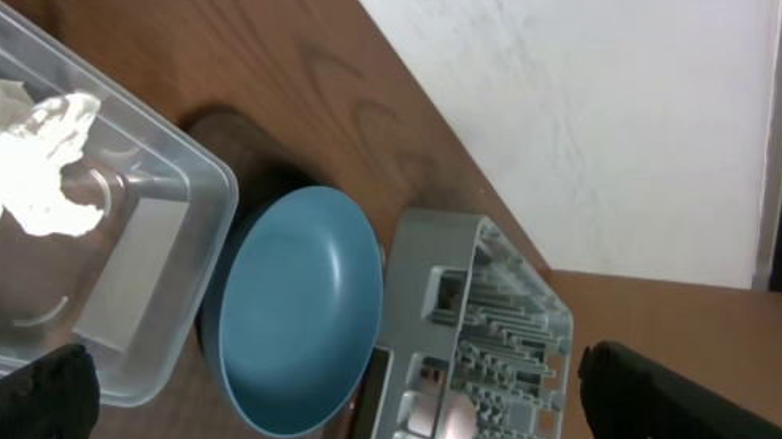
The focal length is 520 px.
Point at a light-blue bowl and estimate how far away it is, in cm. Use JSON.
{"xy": [291, 314], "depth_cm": 47.3}
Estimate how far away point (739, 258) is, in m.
0.85
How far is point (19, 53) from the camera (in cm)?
22.3
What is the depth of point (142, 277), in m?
0.30
